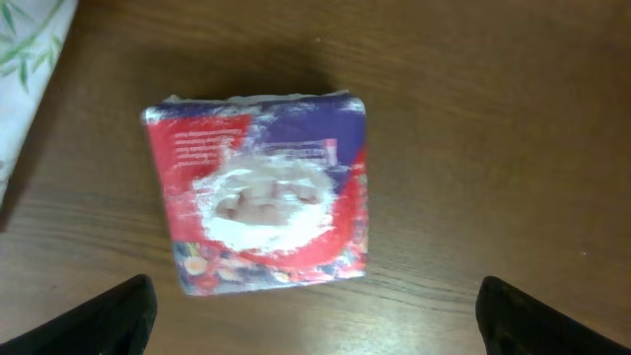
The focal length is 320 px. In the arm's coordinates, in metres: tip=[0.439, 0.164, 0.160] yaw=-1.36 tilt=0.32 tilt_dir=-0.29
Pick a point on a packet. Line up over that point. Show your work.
Packet: pixel (259, 156)
Going straight down, the gripper lands at: (291, 221)
Error right in the picture ≈ -0.016 m
Error up in the picture ≈ 0.034 m
Picture right, in the arm's axes = (cos(yaw), sin(yaw)) = (cos(-1.36), sin(-1.36)) = (0.209, -0.978)
Picture up, in the arm's axes = (-sin(yaw), cos(yaw)) = (0.978, 0.209)
Move = error right · picture right + error up · picture up = -0.016 · (0.209, -0.978) + 0.034 · (0.978, 0.209) = (0.030, 0.023) m
Goal = tip + move = (0.439, 0.164) + (0.030, 0.023) = (0.469, 0.187) m
Distance to move = √(0.030² + 0.023²) = 0.038 m
Lined up before moving (within 0.02 m)? 0.038 ≥ 0.02, so no
